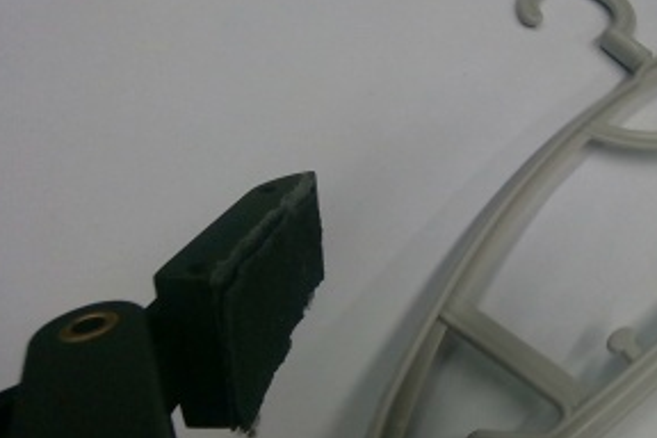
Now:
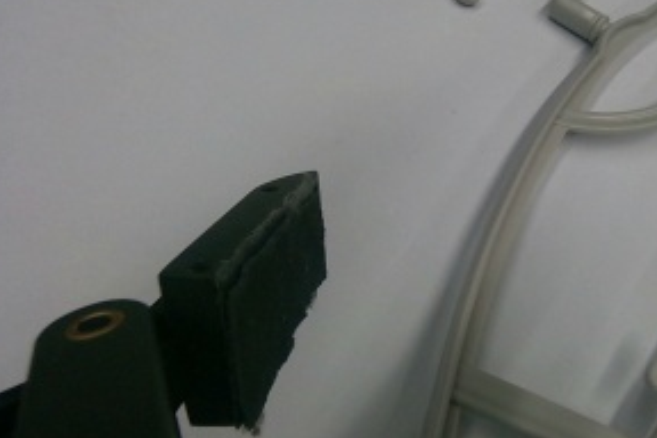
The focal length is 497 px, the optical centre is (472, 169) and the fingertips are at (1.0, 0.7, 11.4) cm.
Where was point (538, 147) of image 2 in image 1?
[557, 148]
